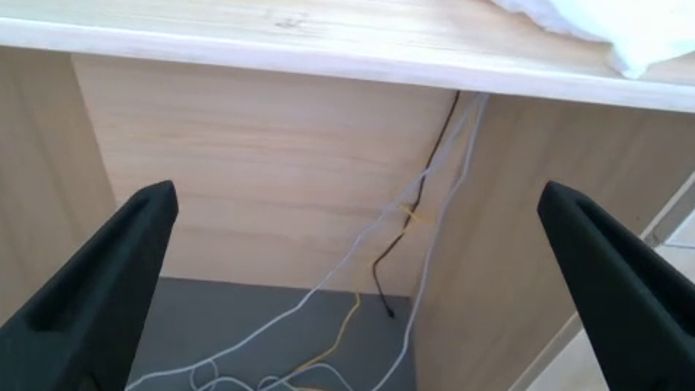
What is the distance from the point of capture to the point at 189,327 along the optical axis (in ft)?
4.06

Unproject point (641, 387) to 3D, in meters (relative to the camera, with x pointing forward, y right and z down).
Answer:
(0.094, 0.057, 0.037)

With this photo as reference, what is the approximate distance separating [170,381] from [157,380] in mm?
33

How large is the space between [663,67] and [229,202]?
94.3 centimetres

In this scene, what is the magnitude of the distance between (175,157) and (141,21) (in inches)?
30.22

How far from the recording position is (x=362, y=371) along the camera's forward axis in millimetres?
1200

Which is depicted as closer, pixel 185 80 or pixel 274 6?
pixel 274 6

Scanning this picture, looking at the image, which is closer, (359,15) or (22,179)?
(359,15)

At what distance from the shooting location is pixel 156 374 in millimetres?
1146

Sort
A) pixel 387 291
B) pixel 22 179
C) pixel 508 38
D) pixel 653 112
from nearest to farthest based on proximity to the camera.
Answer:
pixel 508 38 → pixel 653 112 → pixel 22 179 → pixel 387 291

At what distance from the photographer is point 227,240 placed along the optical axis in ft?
4.00

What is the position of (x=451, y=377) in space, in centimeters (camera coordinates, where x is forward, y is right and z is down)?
(95.8, 20.8, 36.5)

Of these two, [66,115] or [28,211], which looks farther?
[66,115]

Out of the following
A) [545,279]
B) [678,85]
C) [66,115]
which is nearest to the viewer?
[678,85]

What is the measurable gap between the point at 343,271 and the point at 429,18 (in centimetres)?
99.1

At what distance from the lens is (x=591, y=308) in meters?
0.12

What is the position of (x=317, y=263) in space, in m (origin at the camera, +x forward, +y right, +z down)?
(1.278, -0.079, 0.185)

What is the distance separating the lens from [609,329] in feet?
0.35

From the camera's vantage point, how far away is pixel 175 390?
1.13 meters

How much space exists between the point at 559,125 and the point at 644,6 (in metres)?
0.35

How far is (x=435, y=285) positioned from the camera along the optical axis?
1.11 meters

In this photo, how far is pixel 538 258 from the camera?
66.4 centimetres

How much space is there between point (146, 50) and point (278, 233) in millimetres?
921
